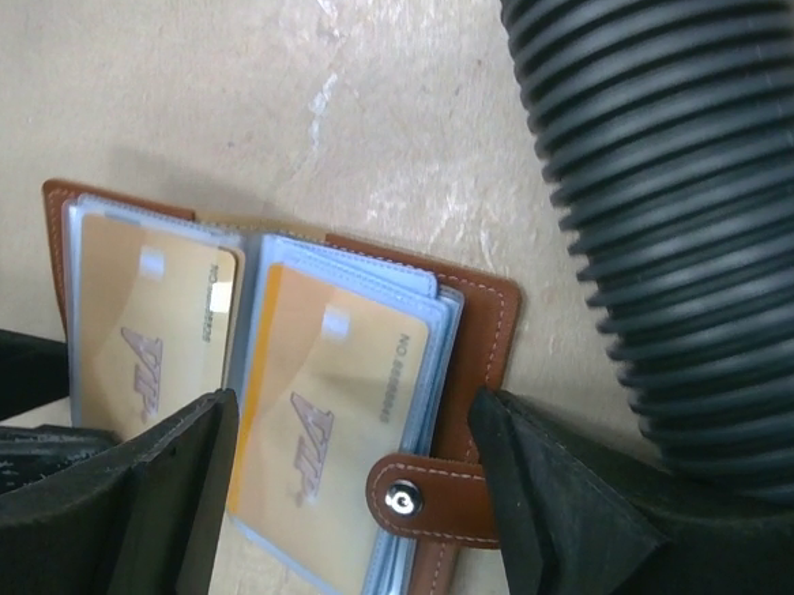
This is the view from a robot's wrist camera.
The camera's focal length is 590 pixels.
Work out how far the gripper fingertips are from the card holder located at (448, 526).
The card holder located at (448, 526) is 0.042 meters away.
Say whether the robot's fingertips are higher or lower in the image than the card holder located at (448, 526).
In the image, the robot's fingertips appear higher than the card holder located at (448, 526).
